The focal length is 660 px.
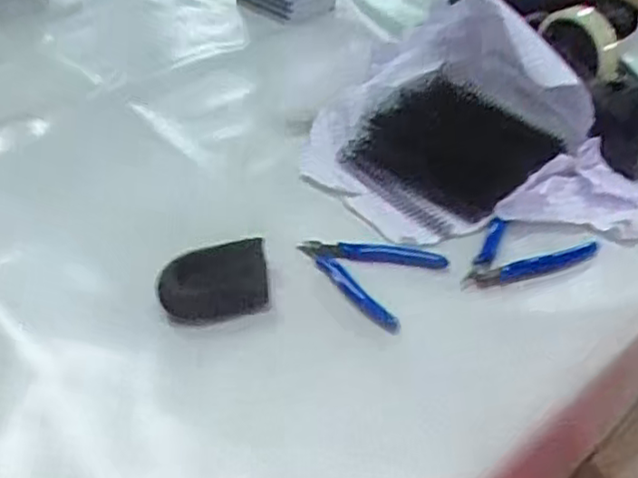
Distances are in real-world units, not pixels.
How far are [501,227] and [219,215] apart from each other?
293mm

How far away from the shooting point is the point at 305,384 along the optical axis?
48.5cm

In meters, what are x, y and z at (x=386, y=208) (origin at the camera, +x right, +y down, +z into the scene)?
(0.062, -0.028, 0.609)

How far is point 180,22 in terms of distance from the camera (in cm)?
101.3

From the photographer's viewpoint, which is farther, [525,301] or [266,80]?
[266,80]

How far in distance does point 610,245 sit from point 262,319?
297 mm

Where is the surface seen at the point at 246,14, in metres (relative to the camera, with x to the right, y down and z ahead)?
(-0.115, -0.360, 1.060)

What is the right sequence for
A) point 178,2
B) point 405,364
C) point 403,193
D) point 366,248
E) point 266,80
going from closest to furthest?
point 405,364, point 366,248, point 403,193, point 266,80, point 178,2

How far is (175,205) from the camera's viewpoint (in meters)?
0.694

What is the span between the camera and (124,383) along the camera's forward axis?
0.480 m

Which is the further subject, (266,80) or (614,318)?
(266,80)

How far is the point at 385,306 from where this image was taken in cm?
51.8

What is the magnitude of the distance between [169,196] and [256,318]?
0.769 ft

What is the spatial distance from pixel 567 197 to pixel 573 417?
8.28 inches

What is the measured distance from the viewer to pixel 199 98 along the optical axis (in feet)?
2.688

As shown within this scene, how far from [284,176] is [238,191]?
0.202 feet

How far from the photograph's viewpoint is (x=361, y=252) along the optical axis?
563mm

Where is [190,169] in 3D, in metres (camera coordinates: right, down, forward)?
(-0.135, -0.073, 0.699)

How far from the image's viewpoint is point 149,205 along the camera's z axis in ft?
2.270

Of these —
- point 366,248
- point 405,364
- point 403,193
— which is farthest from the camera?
point 403,193

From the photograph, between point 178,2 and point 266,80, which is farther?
point 178,2

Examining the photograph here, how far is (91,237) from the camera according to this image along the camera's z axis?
679 mm
